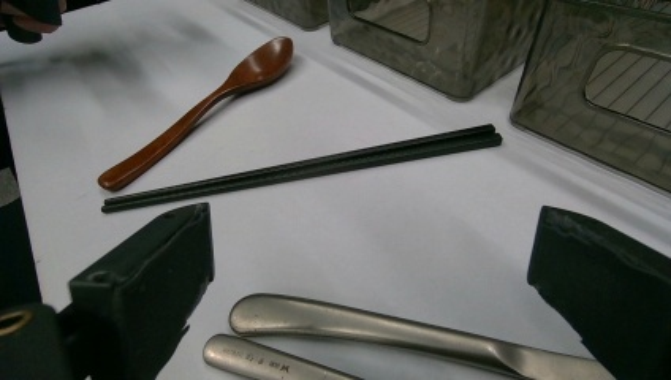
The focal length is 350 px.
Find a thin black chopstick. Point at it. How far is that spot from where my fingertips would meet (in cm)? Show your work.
Where the fingertips would meet: at (362, 210), depth ≈ 11.2 cm
Thin black chopstick: at (477, 138), depth ≈ 20.5 cm
Forward = object depth − fingertip depth = 20.5 − 11.2 = 9.3 cm
Right of the fingertips ≈ 7.6 cm
Down from the fingertips ≈ -3.7 cm
Distance = √(forward² + right² + down²) = √(9.3² + 7.6² + (-3.7)²) = 12.6 cm
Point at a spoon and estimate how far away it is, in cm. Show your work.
Position in the image: (261, 67)
Edges: (102, 187), (291, 45)
Size in pixels = √((291 − 102)² + (187 − 45)²) = 236 px
True size ≈ 17.4 cm
Depth = focal length × true size ÷ size in pixels = 350 × 17.4 ÷ 236 = 25.8 cm
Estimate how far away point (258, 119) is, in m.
0.249
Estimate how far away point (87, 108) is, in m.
0.288
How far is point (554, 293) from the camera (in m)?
0.080
